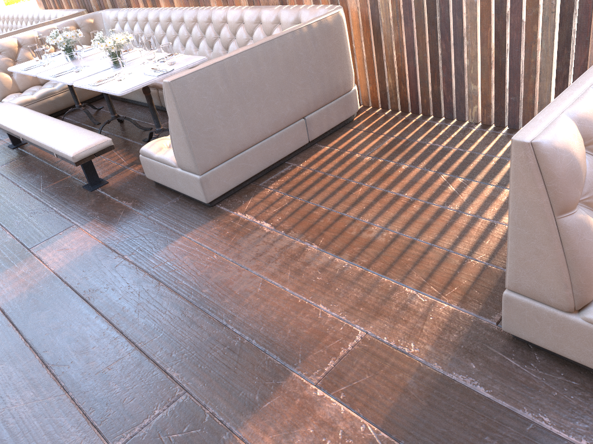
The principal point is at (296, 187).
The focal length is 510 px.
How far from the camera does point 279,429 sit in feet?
5.91

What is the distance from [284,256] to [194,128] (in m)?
0.96

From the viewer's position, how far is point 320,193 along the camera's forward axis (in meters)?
3.18

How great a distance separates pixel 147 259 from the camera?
114 inches

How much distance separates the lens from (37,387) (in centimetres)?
219

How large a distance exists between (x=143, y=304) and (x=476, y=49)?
2.58 meters

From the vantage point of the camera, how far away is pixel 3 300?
110 inches

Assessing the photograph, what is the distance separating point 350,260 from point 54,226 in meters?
2.10

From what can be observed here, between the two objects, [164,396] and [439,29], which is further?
[439,29]

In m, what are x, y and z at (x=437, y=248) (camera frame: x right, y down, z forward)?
(0.69, 0.30, 2.50)

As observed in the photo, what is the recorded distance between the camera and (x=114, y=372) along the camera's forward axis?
2.19 meters

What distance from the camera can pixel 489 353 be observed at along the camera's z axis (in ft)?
6.29

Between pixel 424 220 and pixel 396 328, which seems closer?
pixel 396 328

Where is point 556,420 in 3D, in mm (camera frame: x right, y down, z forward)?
(835, 749, 1645)

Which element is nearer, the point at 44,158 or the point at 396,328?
the point at 396,328

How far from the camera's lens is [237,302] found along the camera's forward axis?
7.98ft

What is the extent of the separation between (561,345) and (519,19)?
2092mm

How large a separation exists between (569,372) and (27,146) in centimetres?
495

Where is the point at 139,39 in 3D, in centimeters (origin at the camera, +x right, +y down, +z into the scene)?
(-124, -118, 407)

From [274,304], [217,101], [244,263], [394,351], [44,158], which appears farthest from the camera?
[44,158]

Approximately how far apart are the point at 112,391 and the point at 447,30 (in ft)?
9.60

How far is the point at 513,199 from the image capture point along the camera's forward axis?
1.63 metres

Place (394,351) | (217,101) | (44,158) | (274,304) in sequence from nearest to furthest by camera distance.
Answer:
(394,351)
(274,304)
(217,101)
(44,158)
